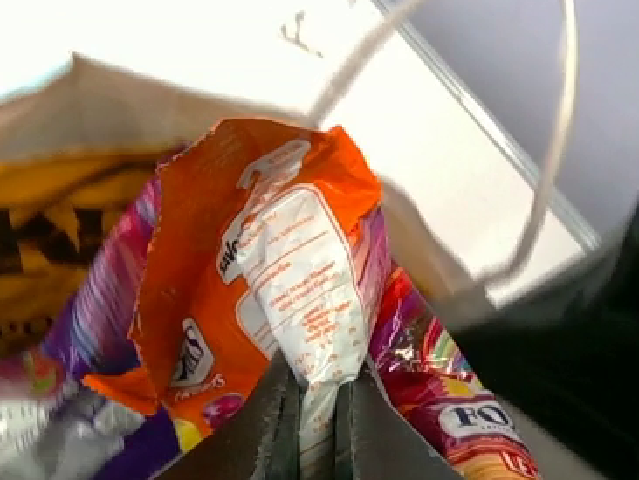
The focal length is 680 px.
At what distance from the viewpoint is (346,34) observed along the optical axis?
1.944 feet

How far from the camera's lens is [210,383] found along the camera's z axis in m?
0.149

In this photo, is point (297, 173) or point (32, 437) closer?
point (297, 173)

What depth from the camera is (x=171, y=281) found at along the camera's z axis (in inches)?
6.13

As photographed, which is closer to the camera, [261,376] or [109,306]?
[261,376]

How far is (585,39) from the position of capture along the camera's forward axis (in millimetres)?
558

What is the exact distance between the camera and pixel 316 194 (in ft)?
0.417

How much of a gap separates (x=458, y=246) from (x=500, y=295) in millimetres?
51

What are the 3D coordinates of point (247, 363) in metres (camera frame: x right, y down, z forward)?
(-0.014, 0.025, 0.138)

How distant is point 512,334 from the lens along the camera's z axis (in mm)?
194

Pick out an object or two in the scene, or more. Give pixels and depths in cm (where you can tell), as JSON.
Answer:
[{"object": "orange Kettle bag", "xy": [4, 231]}, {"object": "red packet", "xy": [470, 416], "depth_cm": 12.8}, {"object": "white string handle", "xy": [568, 48]}, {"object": "orange-white packet", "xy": [255, 259], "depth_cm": 12.7}]

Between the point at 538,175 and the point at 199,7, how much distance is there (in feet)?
1.086

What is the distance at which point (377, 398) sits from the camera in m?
0.110

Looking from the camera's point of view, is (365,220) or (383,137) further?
(383,137)

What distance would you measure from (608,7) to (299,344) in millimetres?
517

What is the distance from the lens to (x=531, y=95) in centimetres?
61.7

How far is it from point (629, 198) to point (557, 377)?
1.567ft

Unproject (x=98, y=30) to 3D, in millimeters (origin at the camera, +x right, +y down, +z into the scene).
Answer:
(-163, -156, 517)
